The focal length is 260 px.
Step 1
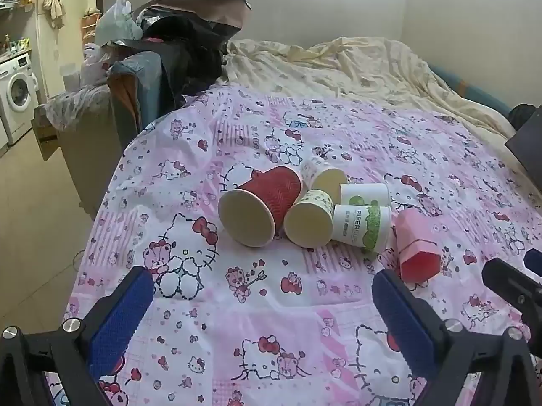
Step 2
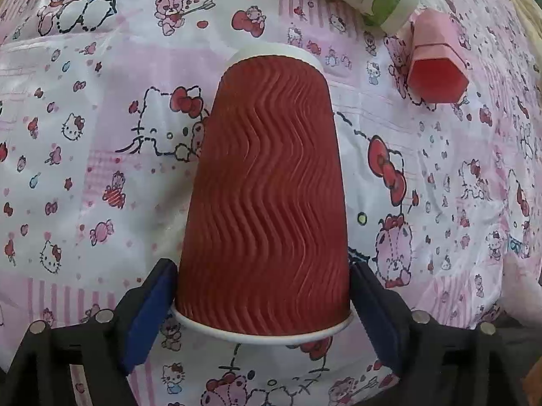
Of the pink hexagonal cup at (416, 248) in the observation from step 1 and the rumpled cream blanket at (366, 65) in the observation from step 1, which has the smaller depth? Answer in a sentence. Out of the pink hexagonal cup at (416, 248) in the observation from step 1 and the rumpled cream blanket at (366, 65) in the observation from step 1, closest to the camera is the pink hexagonal cup.
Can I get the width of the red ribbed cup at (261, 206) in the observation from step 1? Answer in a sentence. To fit around the red ribbed cup at (261, 206) in the observation from step 1, the fingers should spread 76 mm.
